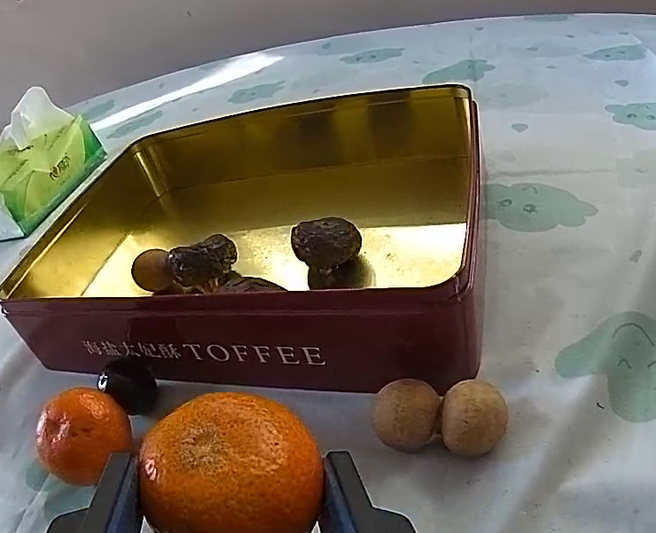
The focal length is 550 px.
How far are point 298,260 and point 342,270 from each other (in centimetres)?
2.9

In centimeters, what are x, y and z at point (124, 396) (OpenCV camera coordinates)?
(-8.6, 5.5, 21.7)

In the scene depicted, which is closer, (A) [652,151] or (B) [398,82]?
(A) [652,151]

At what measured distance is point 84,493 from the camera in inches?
7.76

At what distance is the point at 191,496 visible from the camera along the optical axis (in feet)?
0.315

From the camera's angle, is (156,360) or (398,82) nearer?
(156,360)

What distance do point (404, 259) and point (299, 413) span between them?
0.322 feet

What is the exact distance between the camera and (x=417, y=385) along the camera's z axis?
0.593 ft

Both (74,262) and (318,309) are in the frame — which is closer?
(318,309)

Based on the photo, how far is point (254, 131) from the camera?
1.156ft

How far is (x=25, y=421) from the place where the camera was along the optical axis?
0.240 m

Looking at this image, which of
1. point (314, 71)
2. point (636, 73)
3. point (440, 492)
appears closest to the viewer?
point (440, 492)

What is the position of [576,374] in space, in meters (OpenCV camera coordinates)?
(0.092, 0.036, 0.183)

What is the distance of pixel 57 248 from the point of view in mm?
297

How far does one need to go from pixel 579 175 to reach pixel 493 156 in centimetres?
5.7

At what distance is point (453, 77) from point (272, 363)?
1.074 ft

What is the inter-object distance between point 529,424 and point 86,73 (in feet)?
3.210

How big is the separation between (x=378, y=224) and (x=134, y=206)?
179 mm

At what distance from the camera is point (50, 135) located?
45.0 centimetres

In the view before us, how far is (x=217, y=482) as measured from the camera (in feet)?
0.319

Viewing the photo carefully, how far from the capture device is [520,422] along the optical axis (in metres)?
0.177

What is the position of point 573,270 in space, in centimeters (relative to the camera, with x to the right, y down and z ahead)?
(11.2, -0.1, 23.2)

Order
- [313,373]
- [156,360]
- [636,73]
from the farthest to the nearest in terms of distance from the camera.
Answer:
[636,73] → [156,360] → [313,373]
